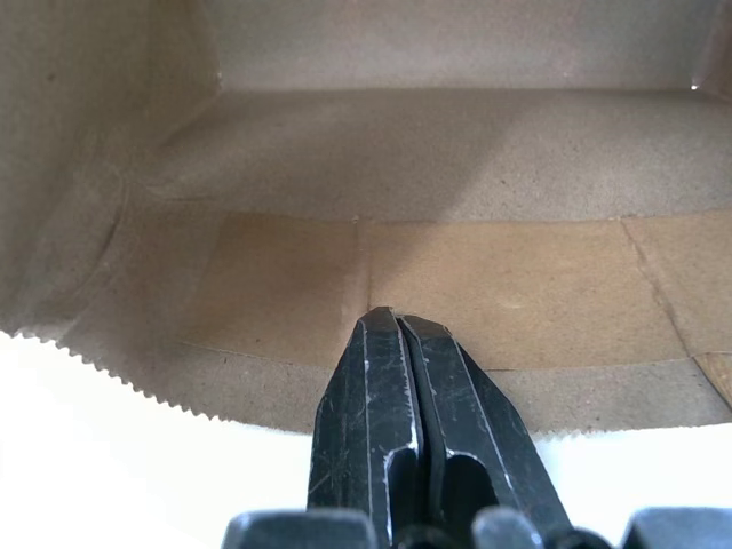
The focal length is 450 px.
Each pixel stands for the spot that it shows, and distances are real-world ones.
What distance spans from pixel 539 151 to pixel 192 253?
11.1 centimetres

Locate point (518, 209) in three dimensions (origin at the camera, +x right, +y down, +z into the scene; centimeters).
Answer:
(4.6, -1.9, 13.0)

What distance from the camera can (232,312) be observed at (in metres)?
0.112

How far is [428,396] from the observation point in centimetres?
6.5

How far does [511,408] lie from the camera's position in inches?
2.55

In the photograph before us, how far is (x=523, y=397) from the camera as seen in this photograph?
3.64 inches

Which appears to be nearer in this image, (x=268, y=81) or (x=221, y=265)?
(x=221, y=265)

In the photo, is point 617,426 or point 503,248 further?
point 503,248

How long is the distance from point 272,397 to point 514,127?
119 millimetres

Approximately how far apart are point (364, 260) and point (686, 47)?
14.6cm

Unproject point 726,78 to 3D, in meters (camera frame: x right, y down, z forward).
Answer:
(0.129, -0.069, 0.156)

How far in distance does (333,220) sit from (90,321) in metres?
0.068

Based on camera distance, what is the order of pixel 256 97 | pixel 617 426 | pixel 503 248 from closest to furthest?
1. pixel 617 426
2. pixel 503 248
3. pixel 256 97

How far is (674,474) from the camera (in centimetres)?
8.2

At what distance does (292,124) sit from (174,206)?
0.054 meters

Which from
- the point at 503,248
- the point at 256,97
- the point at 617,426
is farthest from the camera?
the point at 256,97

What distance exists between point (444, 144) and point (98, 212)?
106 mm

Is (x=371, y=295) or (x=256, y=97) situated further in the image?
(x=256, y=97)

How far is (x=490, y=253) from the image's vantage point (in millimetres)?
121

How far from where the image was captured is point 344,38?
0.172 m

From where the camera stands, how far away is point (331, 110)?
0.169 meters

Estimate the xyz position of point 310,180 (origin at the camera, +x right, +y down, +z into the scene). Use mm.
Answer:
(-16, -30, 145)

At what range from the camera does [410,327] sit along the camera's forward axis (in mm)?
80
